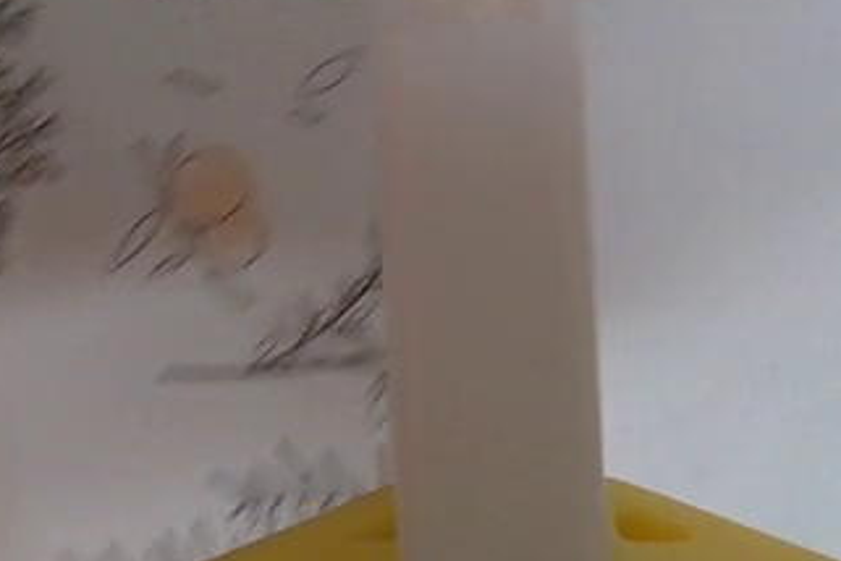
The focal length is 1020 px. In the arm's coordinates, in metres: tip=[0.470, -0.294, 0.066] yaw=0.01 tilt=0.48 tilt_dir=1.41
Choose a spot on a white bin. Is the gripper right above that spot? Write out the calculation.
White bin: pixel (480, 203)
Going straight down, the gripper lands at: (515, 524)
Offset right in the image ≈ -0.005 m
Offset up in the image ≈ 0.031 m
Image right, in the arm's axes = (cos(yaw), sin(yaw)) = (cos(0.01), sin(0.01)) = (1.000, 0.010)
Image up, in the arm's axes = (-sin(yaw), cos(yaw)) = (-0.010, 1.000)
Move = offset right × image right + offset up × image up = -0.005 × (1.000, 0.010) + 0.031 × (-0.010, 1.000) = (-0.005, 0.031) m
Target = tip + move = (0.470, -0.294) + (-0.005, 0.031) = (0.465, -0.263) m
Length of the move = √((-0.005)² + 0.031²) = 0.031 m
Lined up (within 0.02 m)? 0.031 ≥ 0.02, so no
